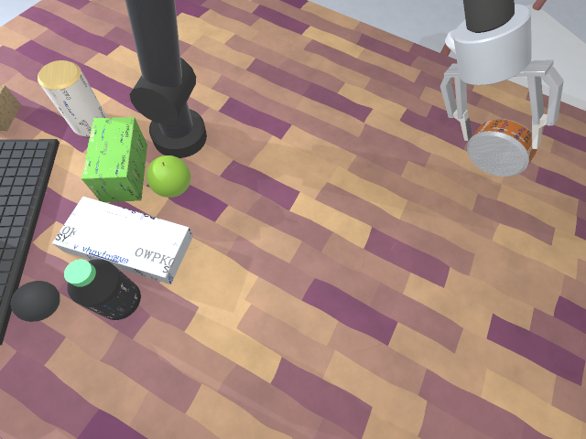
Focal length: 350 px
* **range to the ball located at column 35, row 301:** 0.476 metres
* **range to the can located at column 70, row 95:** 0.579 metres
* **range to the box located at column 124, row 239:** 0.542 metres
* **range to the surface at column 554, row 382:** 0.527 metres
